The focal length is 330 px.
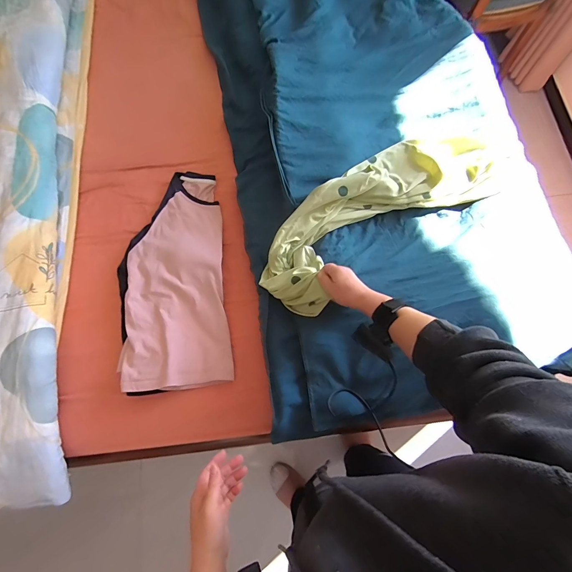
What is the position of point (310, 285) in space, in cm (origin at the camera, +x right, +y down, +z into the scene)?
(4.7, 0.0, 62.9)

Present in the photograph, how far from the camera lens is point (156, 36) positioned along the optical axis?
3.411 feet

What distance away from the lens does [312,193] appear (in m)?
0.712

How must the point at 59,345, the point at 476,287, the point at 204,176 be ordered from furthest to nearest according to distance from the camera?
the point at 204,176 > the point at 59,345 > the point at 476,287

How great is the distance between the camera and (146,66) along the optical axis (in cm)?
100.4

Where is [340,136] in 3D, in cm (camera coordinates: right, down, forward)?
(12.9, -35.2, 77.1)

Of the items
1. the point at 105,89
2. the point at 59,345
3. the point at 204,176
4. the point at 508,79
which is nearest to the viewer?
the point at 59,345

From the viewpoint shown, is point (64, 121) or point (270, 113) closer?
point (270, 113)

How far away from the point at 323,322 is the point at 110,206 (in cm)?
64.1

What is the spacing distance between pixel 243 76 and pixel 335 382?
0.866 metres

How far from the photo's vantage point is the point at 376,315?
53.0 cm

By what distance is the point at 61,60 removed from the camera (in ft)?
3.126

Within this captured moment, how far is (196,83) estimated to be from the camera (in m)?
0.973

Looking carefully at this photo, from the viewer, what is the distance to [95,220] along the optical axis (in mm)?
850

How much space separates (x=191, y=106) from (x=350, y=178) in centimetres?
56.6

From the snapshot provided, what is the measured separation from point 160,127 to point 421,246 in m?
0.796

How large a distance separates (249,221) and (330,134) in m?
0.281

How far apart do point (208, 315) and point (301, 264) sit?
0.249 m

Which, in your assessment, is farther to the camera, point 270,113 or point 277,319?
point 270,113

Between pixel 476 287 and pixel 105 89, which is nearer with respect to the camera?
pixel 476 287

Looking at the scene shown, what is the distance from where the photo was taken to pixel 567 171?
154.0 centimetres

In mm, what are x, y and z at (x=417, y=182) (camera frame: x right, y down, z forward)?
(299, -234, 743)

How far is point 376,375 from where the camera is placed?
2.140ft
